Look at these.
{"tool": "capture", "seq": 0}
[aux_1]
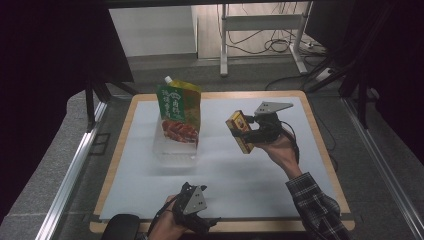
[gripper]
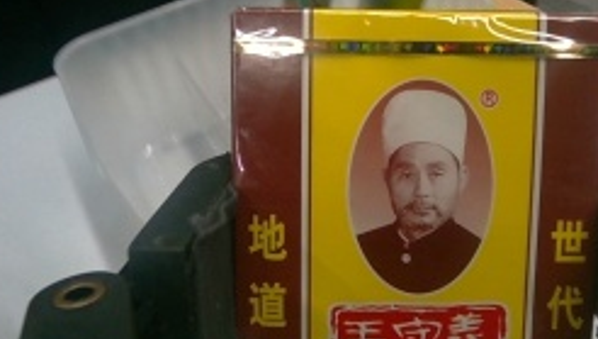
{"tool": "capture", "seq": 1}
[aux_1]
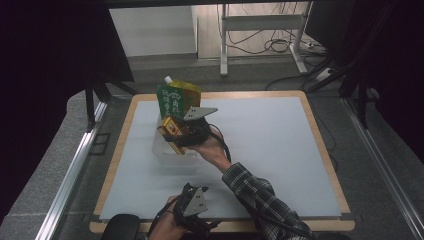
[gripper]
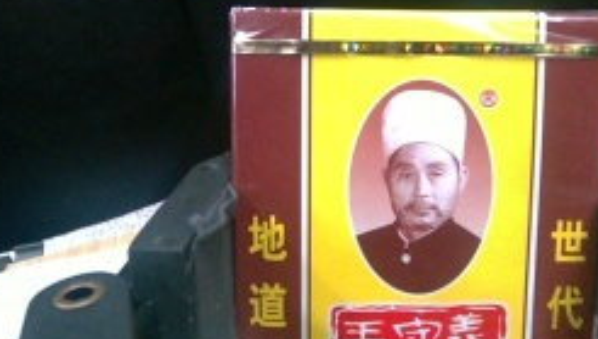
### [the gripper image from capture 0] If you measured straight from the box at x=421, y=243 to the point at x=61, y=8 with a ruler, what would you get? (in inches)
50.4

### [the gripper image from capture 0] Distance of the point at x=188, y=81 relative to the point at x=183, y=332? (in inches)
12.5

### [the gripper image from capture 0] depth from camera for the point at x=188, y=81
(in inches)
14.7

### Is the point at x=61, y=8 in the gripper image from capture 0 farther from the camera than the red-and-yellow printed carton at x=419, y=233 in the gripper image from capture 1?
Yes.

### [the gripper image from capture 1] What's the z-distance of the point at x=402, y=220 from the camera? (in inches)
3.3

